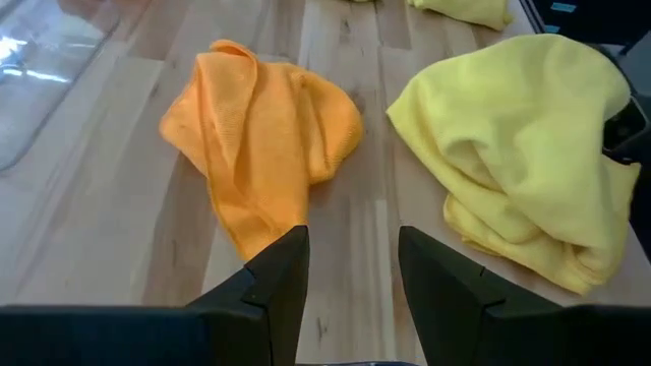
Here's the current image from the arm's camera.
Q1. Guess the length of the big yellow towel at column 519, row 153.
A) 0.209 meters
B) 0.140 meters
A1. A)

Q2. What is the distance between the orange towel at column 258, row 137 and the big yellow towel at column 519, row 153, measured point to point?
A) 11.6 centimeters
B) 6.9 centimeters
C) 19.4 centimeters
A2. C)

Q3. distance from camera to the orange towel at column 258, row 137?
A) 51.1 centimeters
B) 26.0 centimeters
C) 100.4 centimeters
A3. B)

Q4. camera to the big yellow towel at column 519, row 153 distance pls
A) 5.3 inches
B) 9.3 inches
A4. B)

